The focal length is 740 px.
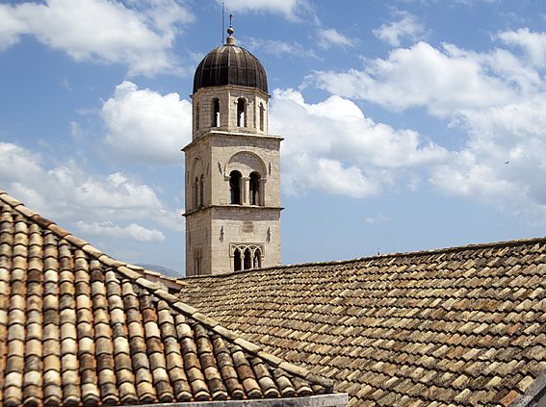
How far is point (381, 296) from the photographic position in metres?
12.6

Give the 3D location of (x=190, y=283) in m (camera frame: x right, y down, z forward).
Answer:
(-2.33, 2.25, 20.79)

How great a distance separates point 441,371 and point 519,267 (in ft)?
7.99

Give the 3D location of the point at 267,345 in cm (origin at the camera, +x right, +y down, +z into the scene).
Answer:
(-10, 249, 1282)

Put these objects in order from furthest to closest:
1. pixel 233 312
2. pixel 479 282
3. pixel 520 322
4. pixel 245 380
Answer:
pixel 233 312, pixel 479 282, pixel 520 322, pixel 245 380

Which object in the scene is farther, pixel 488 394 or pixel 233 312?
pixel 233 312

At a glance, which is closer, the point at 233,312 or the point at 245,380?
the point at 245,380

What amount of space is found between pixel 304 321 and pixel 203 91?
25.1m

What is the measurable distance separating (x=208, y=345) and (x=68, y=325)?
1.38 metres

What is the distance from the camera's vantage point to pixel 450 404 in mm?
8480

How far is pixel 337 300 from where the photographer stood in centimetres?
1347

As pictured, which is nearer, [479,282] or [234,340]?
[234,340]

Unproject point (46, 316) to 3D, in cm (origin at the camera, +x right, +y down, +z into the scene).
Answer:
(-224, 112, 734)

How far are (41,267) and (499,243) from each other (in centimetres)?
726

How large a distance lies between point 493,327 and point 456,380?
1074 mm

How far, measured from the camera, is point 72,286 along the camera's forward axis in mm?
7881

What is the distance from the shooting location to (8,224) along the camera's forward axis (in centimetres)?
879

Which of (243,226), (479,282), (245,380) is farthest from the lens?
(243,226)

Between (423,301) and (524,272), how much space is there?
167 centimetres

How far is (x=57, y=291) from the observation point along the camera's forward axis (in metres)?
7.73

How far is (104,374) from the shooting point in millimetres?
6630

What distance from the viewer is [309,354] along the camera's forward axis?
11.7m

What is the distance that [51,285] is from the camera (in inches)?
307
